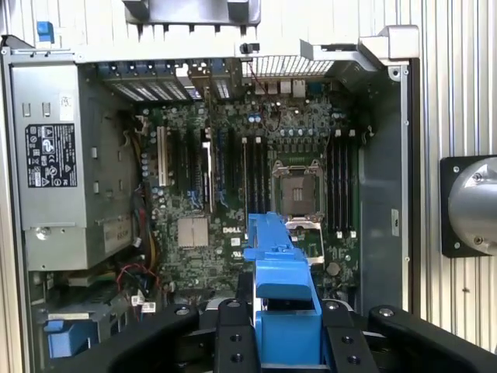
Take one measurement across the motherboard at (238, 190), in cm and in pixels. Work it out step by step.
Physical size ≈ 31.4 cm
Edge pixels: (148, 191), (358, 190)
Apparent size = √((358 − 148)² + (191 − 190)²) = 210 px
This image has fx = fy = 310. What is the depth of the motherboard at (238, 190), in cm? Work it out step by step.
Depth = focal length × physical size ÷ apparent size = 310 × 31.4 ÷ 210 = 46.4 cm
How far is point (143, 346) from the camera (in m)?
0.090
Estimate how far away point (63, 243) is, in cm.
31.5
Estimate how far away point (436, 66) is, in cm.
47.0
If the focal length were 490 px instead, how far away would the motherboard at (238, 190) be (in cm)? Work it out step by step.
Depth = focal length × physical size ÷ apparent size = 490 × 31.4 ÷ 210 = 73.3 cm
